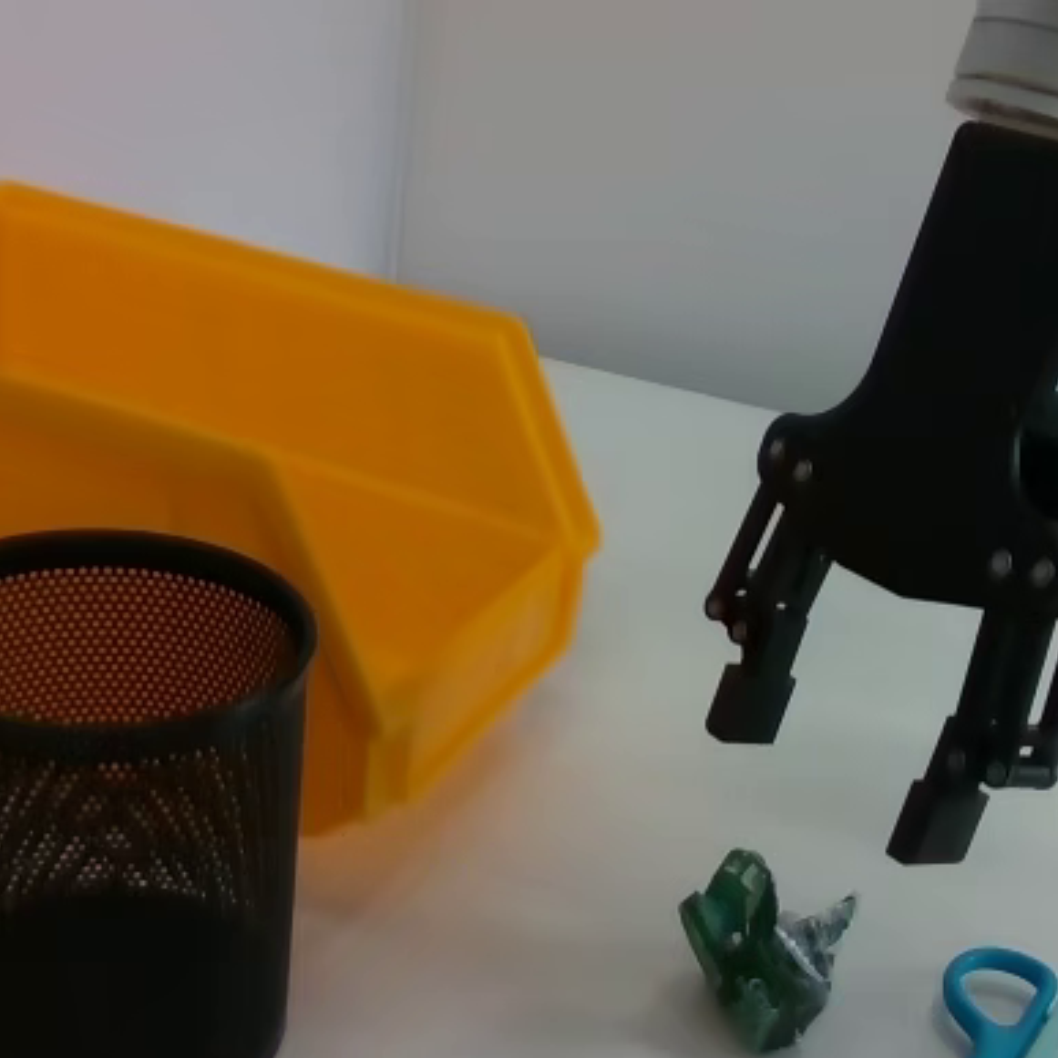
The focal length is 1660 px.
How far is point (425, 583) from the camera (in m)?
0.52
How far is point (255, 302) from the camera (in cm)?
50.3
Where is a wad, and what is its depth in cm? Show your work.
Position in the image: (761, 944)
Endpoints: (682, 919), (829, 985)
Size in the image = sqrt((829 - 682)^2 + (985 - 919)^2) = 161 px
Actual size ≈ 3.9 cm
Distance from the camera = focal length * actual size / size in the image = 1660 * 3.9 / 161 = 40.2 cm
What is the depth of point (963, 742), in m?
0.34
